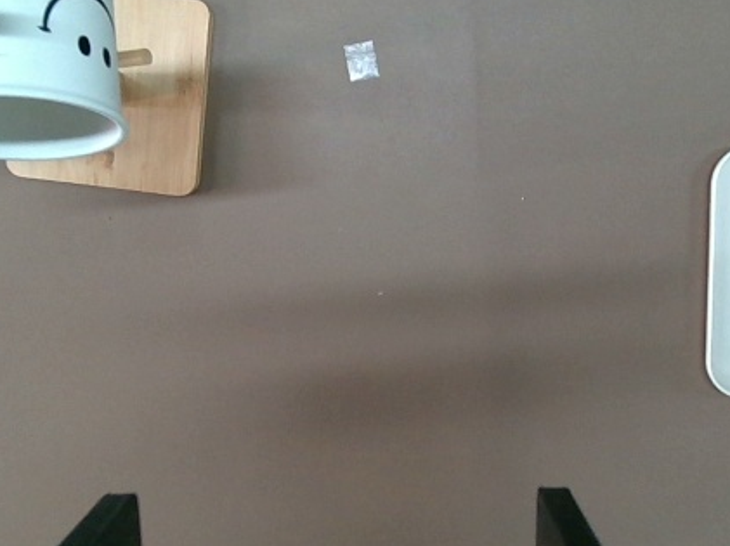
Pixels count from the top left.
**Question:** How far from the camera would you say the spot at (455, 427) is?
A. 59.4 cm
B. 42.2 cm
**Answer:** A

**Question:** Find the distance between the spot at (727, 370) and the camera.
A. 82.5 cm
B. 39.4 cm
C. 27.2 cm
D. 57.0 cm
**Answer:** D

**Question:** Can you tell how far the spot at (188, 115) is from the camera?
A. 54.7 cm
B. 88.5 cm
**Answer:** A

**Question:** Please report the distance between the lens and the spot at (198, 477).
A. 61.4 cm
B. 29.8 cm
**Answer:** A

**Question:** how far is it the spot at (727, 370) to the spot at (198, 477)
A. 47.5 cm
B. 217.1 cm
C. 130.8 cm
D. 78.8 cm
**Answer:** A

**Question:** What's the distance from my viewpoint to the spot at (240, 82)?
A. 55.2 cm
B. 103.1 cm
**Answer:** A

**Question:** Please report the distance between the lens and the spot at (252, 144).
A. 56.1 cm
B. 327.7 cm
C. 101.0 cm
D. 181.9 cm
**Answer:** A

